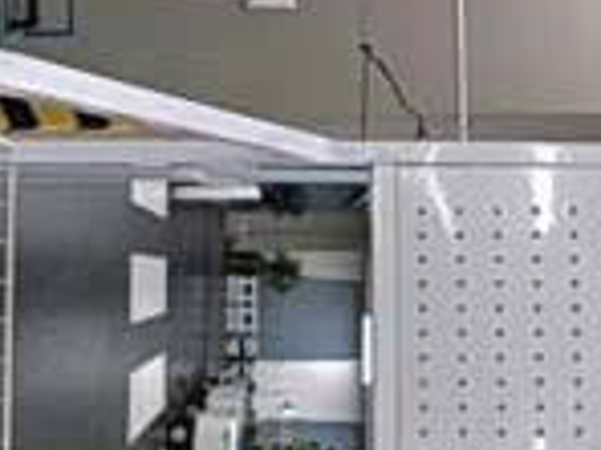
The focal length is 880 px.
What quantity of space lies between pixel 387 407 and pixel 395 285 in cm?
8.0

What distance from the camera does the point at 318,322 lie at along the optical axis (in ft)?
32.859

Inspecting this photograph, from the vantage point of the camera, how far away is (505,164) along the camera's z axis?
0.604 m

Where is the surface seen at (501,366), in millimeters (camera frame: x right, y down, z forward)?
(131, 94, 596)

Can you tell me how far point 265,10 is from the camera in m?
2.292

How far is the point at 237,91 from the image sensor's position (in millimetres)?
2286

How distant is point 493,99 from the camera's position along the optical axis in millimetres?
2292

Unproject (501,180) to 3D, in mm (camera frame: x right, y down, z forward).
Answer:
(134, -30, 603)

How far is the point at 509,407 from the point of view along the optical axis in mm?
595

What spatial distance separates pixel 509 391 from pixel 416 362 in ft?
0.215

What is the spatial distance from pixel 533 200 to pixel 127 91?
0.302 metres

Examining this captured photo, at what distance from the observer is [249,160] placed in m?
0.591

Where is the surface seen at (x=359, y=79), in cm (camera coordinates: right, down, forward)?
(14.7, -37.9, 228.7)

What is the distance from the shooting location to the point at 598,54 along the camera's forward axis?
2.294 m

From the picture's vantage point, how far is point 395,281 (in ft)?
1.931
